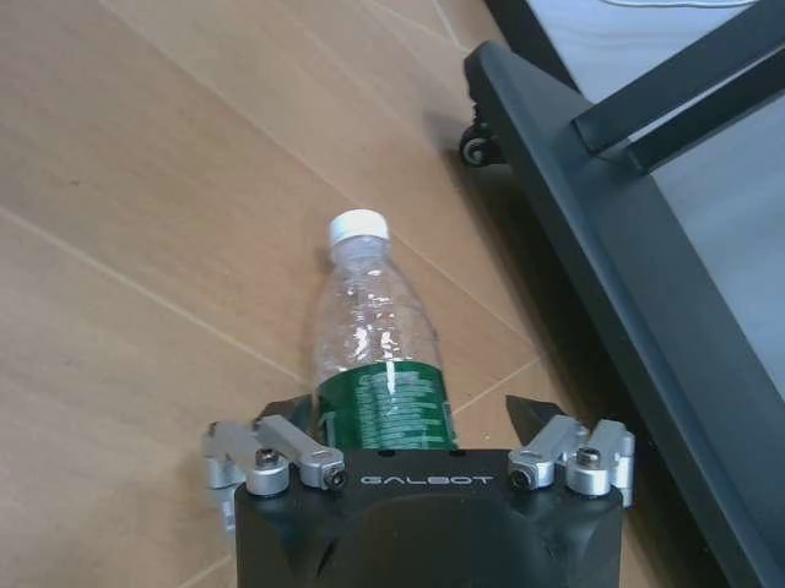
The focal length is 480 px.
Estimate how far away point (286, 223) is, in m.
0.27
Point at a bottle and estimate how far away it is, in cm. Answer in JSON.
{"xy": [380, 398], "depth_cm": 19.5}
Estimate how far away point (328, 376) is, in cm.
21.1
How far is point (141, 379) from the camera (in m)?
0.18
